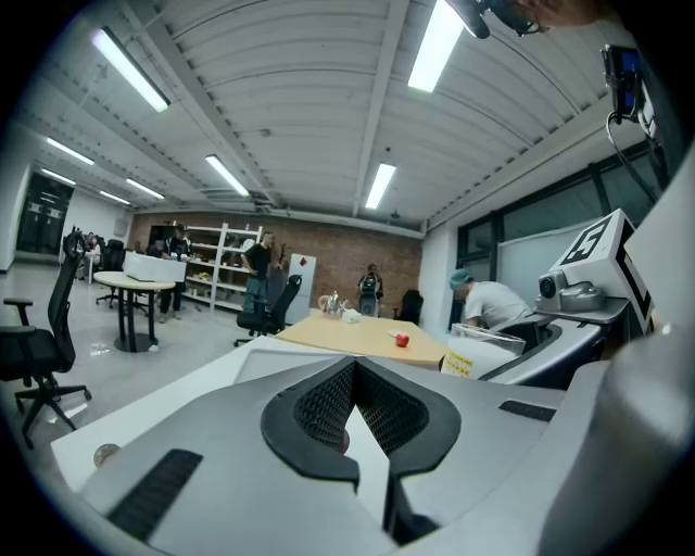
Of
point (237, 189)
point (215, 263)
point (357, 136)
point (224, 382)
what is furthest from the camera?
point (215, 263)

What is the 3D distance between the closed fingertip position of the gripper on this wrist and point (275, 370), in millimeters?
478

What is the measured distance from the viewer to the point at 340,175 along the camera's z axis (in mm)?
2610

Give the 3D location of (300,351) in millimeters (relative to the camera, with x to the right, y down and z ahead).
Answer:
(-219, 312, 625)

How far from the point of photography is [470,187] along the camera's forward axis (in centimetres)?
218.0

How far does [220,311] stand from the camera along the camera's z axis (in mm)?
3097

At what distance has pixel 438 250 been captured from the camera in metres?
3.40

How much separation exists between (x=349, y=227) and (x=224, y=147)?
3064 mm

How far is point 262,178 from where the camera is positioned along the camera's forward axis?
269.1 cm

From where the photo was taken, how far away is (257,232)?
323.4 centimetres

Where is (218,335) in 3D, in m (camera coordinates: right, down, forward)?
(-2.049, 0.905, 2.011)

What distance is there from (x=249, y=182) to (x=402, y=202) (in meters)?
3.32

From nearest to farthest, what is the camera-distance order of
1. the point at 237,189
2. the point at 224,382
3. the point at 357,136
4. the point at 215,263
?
the point at 224,382 → the point at 357,136 → the point at 237,189 → the point at 215,263

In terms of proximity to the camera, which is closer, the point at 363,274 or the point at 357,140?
the point at 357,140

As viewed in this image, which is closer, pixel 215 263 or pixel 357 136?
pixel 357 136

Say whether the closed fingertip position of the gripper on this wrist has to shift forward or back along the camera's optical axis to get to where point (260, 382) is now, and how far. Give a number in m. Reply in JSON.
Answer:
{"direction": "back", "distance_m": 0.039}

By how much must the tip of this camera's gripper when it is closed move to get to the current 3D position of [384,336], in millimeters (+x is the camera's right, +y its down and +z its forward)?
(211, 369, 987)

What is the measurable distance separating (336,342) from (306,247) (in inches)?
135.81

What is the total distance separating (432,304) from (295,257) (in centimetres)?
307.0

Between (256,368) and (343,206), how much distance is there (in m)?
3.85

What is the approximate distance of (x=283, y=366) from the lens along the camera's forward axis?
1.551ft

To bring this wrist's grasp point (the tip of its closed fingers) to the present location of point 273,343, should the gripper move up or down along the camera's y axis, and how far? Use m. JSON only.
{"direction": "down", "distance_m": 0.245}

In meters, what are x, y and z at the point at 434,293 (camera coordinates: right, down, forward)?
(1.744, 0.388, 3.307)

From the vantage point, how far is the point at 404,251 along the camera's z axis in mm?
4137

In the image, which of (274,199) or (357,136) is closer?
(357,136)

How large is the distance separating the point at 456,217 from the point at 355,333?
303.1 cm

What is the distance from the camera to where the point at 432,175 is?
7.153ft
